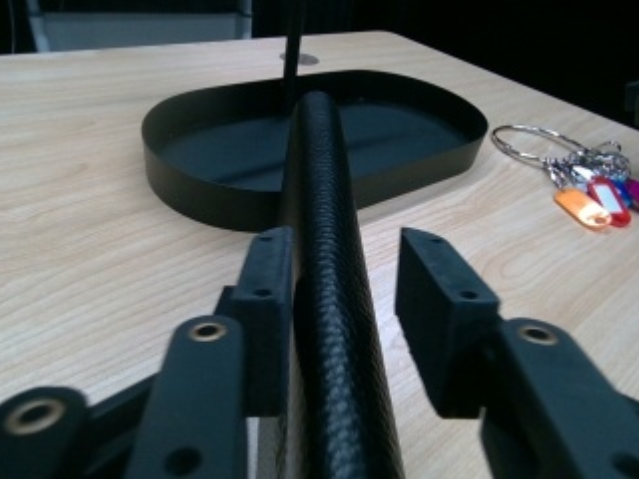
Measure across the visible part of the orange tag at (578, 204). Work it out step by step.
Real span ≈ 4.2 cm
Edge pixels: (559, 190), (605, 225)
Span in the image = √((605 - 559)² + (225 - 190)²) = 58 px
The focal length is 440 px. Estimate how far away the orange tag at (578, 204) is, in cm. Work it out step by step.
Depth = focal length · real span / span in the image = 440 · 4.2 / 58 = 31.9 cm
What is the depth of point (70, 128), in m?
0.327
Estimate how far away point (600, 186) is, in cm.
33.9
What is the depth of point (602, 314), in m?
0.245
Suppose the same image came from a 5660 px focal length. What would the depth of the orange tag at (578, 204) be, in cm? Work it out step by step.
Depth = focal length · real span / span in the image = 5660 · 4.2 / 58 = 409.9 cm
